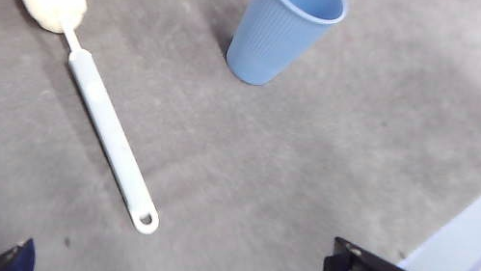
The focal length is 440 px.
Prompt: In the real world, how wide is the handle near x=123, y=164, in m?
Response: 0.020 m

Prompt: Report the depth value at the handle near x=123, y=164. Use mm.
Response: 347 mm

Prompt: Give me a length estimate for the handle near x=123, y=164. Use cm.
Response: 17.0 cm

